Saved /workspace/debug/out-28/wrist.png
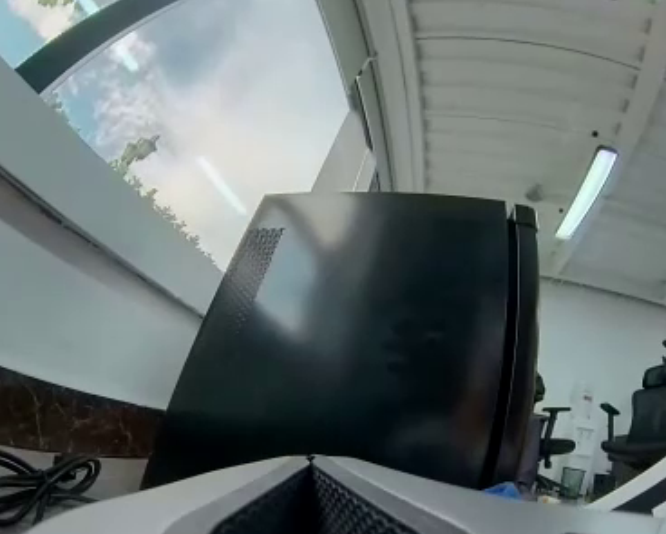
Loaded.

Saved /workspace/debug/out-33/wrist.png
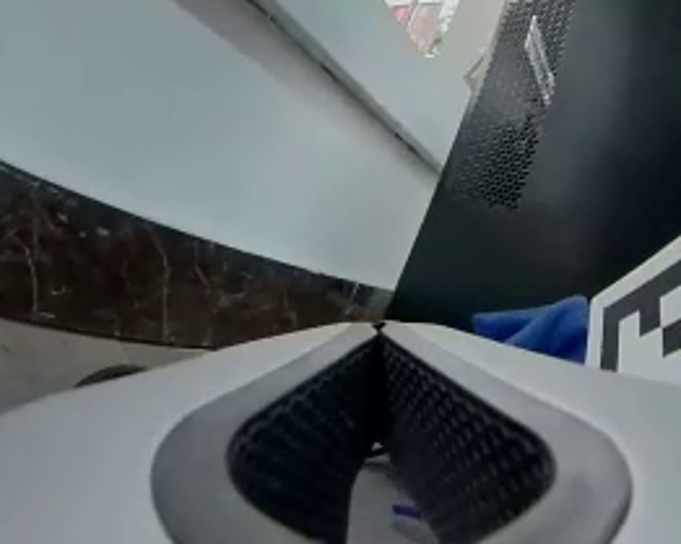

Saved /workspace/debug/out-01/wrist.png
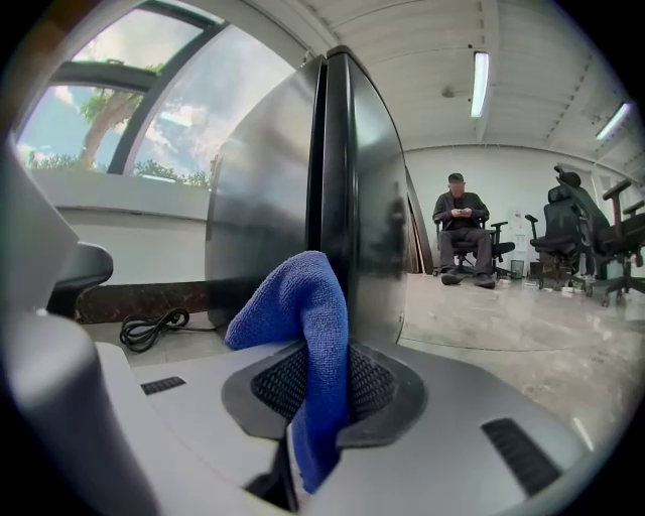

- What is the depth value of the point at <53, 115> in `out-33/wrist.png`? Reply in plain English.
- The point at <53, 115> in `out-33/wrist.png` sits 21.4 cm from the camera.
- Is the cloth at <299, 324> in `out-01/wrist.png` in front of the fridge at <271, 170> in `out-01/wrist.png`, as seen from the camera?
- yep
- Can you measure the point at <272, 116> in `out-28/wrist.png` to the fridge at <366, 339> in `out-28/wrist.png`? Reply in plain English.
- Measured point to point, the point at <272, 116> in `out-28/wrist.png` and the fridge at <366, 339> in `out-28/wrist.png` are 127.2 cm apart.
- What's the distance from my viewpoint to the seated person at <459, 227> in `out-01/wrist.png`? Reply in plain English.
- Relative to the camera, the seated person at <459, 227> in `out-01/wrist.png` sits at a depth of 136.1 cm.
